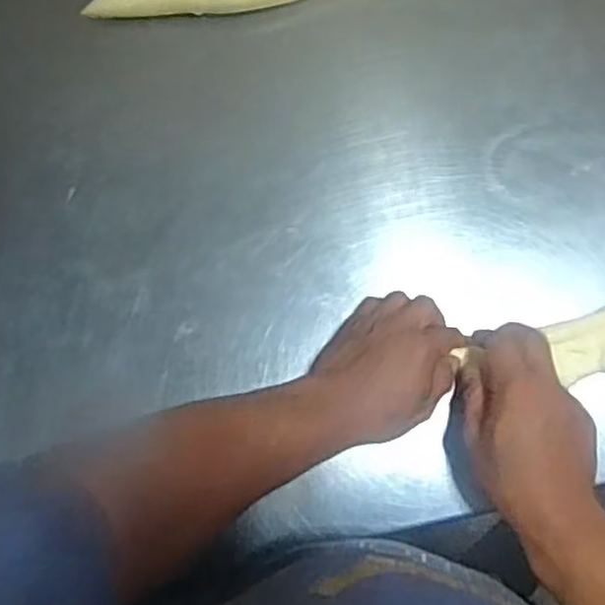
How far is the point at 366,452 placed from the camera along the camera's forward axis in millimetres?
628

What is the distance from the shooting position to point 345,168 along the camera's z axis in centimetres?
65.1

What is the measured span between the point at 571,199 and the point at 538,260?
0.233 ft

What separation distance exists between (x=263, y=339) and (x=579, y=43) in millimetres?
434

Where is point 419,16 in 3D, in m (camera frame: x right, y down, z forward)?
(0.125, -0.304, 0.665)

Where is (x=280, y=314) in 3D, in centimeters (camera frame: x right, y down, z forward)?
(-1.7, 0.4, 63.6)

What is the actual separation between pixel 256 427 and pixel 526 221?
0.327 metres

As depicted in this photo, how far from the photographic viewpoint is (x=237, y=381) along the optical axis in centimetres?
62.7

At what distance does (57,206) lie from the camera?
2.251ft

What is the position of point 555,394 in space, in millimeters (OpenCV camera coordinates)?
(181, 60, 494)

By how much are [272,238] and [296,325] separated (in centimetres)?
8.4

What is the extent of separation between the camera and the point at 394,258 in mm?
629

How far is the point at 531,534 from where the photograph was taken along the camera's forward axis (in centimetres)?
47.1

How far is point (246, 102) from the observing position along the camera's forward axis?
2.214 feet

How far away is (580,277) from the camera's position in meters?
0.613

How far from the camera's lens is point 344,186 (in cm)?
64.6
